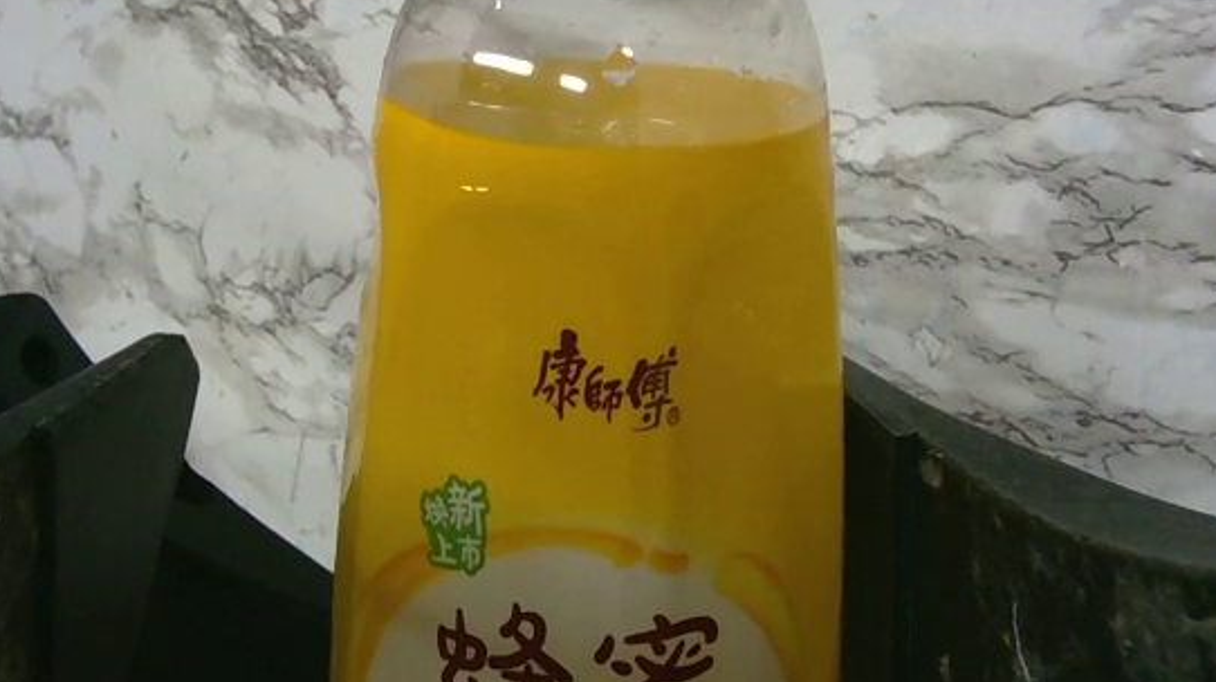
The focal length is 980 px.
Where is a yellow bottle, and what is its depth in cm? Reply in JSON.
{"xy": [591, 250], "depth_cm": 9.0}
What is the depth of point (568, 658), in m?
0.093
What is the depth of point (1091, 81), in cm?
26.4
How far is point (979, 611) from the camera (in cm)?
8.3
